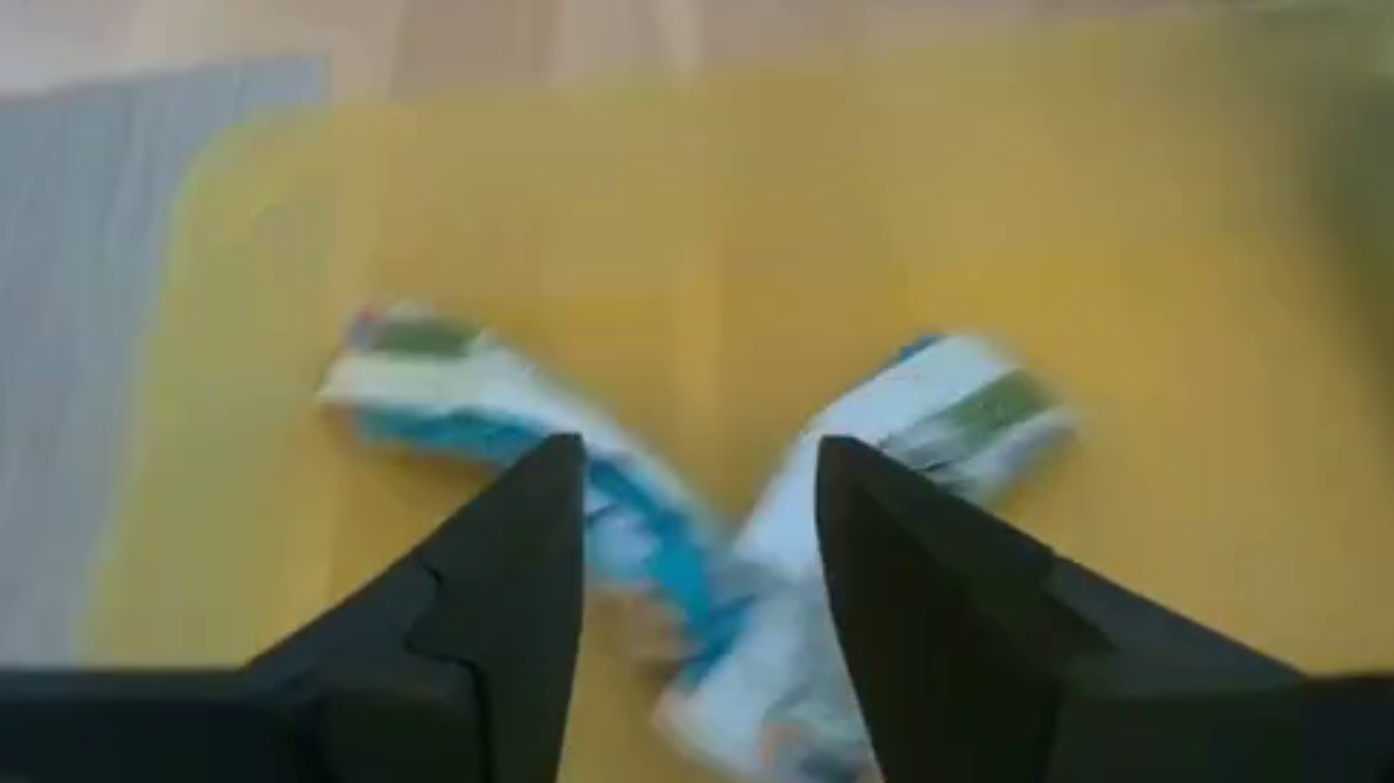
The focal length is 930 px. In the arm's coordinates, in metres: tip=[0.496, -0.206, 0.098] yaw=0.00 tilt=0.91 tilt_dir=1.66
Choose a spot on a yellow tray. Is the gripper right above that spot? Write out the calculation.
Yellow tray: at (1189, 261)
Where the gripper would land: (714, 630)
Gap right in the image ~ 0.114 m
Gap up in the image ~ 0.086 m
Image right, in the arm's axes = (cos(yaw), sin(yaw)) = (cos(0.00), sin(0.00)) = (1.000, 0.000)
Image up, in the arm's axes = (-sin(yaw), cos(yaw)) = (0.000, 1.000)
Move = gap right * image right + gap up * image up = 0.114 * (1.000, 0.000) + 0.086 * (0.000, 1.000) = (0.114, 0.086) m
Target = tip + move = (0.496, -0.206) + (0.114, 0.086) = (0.610, -0.120) m
Distance to move = sqrt(0.114**2 + 0.086**2) = 0.143 m
Lined up (within 0.02 m)? 0.143 >= 0.02, so no
